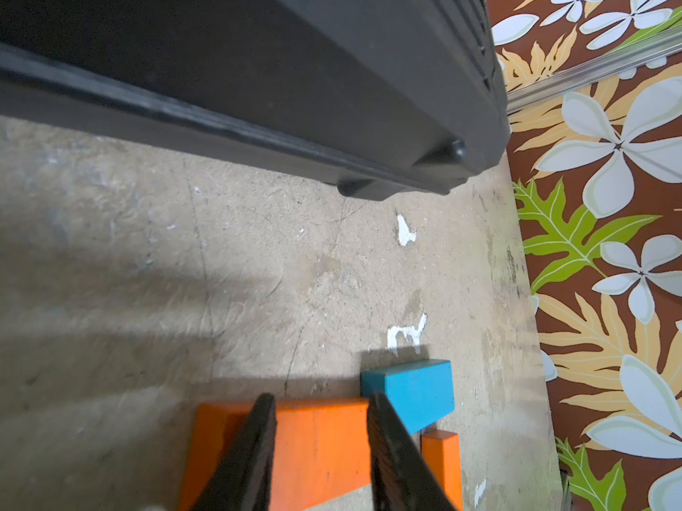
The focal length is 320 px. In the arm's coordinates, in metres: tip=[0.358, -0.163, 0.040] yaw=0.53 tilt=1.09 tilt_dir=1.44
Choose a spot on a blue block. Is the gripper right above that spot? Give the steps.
Blue block: at (416, 385)
Spot straight below the gripper: (286, 406)
Error right in the image ≈ 0.098 m
Error up in the image ≈ -0.003 m
Image right, in the arm's axes = (cos(yaw), sin(yaw)) = (cos(0.53), sin(0.53)) = (0.863, 0.506)
Image up, in the arm's axes = (-sin(yaw), cos(yaw)) = (-0.506, 0.863)
Move = error right * image right + error up * image up = 0.098 * (0.863, 0.506) + (-0.003) * (-0.506, 0.863) = (0.086, 0.047) m
Target = tip + move = (0.358, -0.163) + (0.086, 0.047) = (0.444, -0.116) m
Distance to move = sqrt(0.086^2 + 0.047^2) = 0.098 m
Lined up (within 0.02 m)? 0.098 >= 0.02, so no
